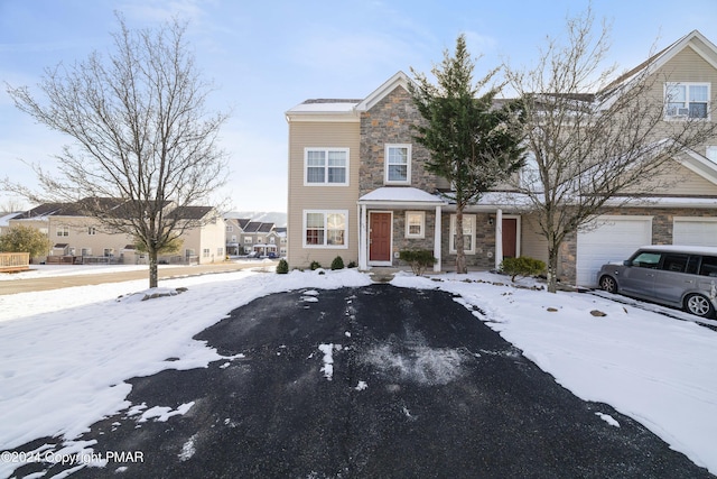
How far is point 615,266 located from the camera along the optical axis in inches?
359

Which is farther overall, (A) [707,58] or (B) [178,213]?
(A) [707,58]

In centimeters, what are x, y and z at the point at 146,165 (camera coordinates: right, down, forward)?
(-655, -228, 878)

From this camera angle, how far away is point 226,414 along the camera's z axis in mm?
3074

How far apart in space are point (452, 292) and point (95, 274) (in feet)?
70.1

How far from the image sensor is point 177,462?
2.40 m

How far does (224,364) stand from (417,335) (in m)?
3.34

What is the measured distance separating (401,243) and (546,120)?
725cm

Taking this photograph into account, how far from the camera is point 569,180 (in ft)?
25.5

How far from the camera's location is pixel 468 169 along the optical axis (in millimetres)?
10680

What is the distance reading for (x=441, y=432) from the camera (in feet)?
9.18

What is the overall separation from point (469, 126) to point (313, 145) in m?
7.12

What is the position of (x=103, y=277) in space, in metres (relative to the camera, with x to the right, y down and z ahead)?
(-14.08, 2.10, 15.72)

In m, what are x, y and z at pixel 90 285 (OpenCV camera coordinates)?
(-11.65, 1.99, 12.35)

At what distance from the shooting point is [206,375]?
3.95m

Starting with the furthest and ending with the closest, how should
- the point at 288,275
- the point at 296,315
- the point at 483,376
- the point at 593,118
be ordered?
the point at 288,275 > the point at 593,118 > the point at 296,315 > the point at 483,376

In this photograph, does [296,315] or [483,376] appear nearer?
[483,376]

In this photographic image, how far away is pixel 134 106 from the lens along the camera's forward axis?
28.1 ft

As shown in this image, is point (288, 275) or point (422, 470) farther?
point (288, 275)

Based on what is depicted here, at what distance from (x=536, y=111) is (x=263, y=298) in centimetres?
954

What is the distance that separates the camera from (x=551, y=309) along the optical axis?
665 centimetres

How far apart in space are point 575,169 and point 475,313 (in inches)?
183

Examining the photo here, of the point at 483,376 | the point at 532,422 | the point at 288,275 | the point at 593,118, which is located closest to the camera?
the point at 532,422
